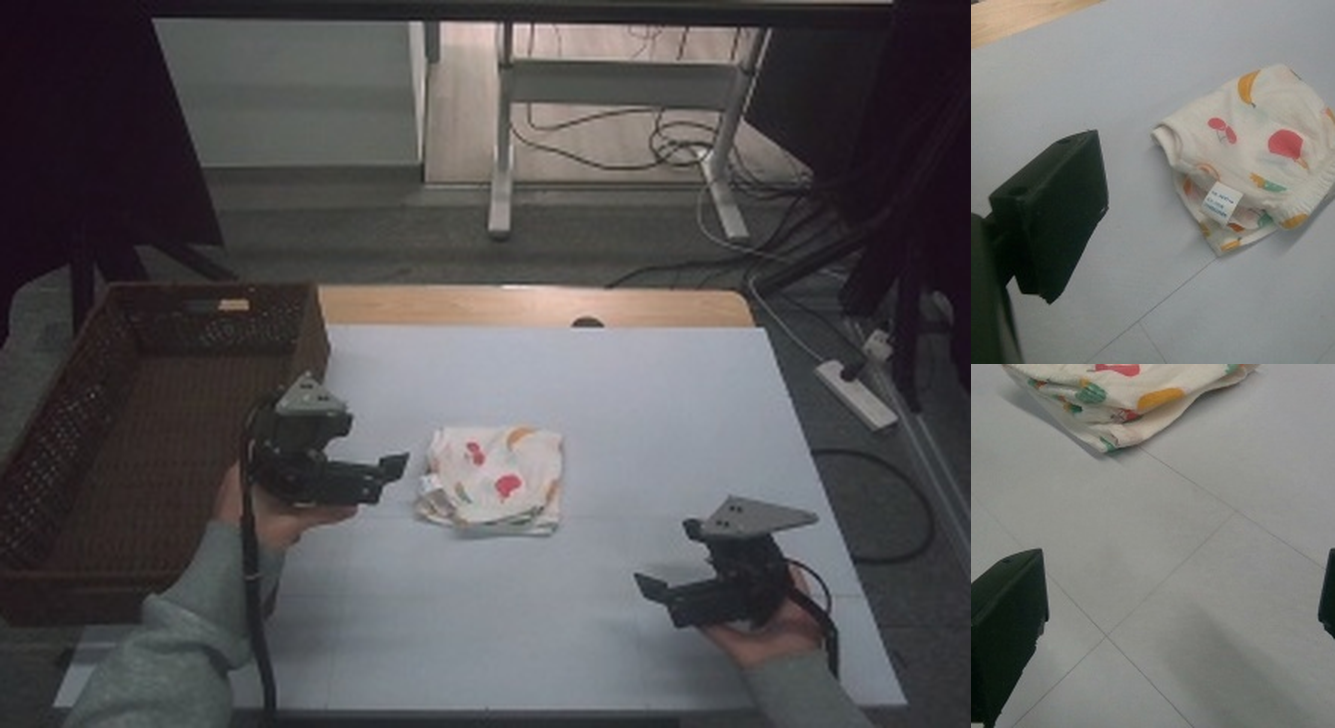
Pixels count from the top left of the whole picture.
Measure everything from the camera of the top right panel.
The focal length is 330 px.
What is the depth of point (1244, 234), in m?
0.240
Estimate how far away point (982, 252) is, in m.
0.062
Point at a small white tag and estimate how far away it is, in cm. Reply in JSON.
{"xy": [1222, 202], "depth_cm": 21.6}
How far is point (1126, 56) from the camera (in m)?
0.325
